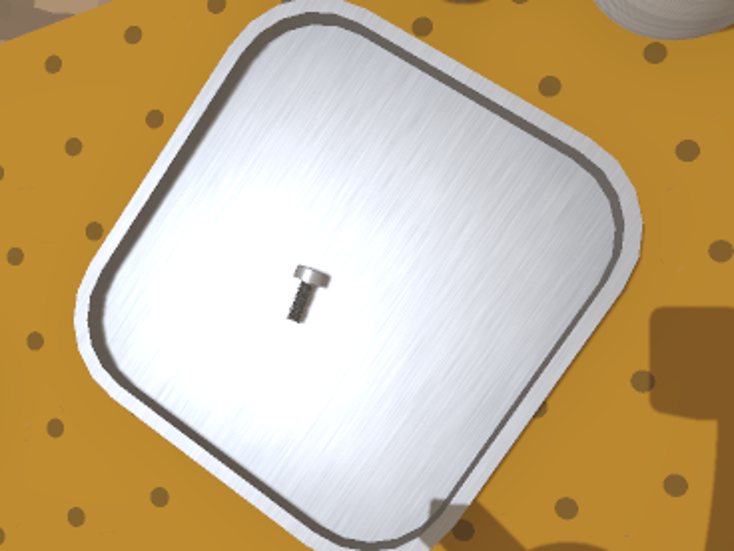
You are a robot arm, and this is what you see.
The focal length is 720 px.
Operator: What's the as-the-crow-flies distance from the bolt located at 304,290 to the tray located at 407,304?
A) 0.051 metres
B) 0.028 metres
Robot: A)
Operator: How far does the tray located at 407,304 lie from the point of view of this shot?
A) 0.354 metres
B) 0.667 metres
Robot: A)
Operator: distance from camera to pixel 190,442?
A) 0.340 metres
B) 0.604 metres
C) 0.192 metres
D) 1.071 metres
Robot: A)
Operator: How far away from the viewer does the bolt located at 304,290 sit?
A) 1.994 metres
B) 0.622 metres
C) 0.347 metres
D) 1.113 metres
Robot: C)
Operator: How far is pixel 695,542 from where the picture was taken?
A) 0.342 metres
B) 0.624 metres
Robot: A)
Operator: What is the depth value of pixel 126,164?
A) 0.699 metres
B) 0.371 metres
Robot: B)
Operator: Under 0.9 metres from the camera, pixel 657,366?
A) No
B) Yes
Robot: B)
Operator: How far is pixel 126,390 located from pixel 657,366?
A) 0.430 metres
B) 0.252 metres
Robot: B)
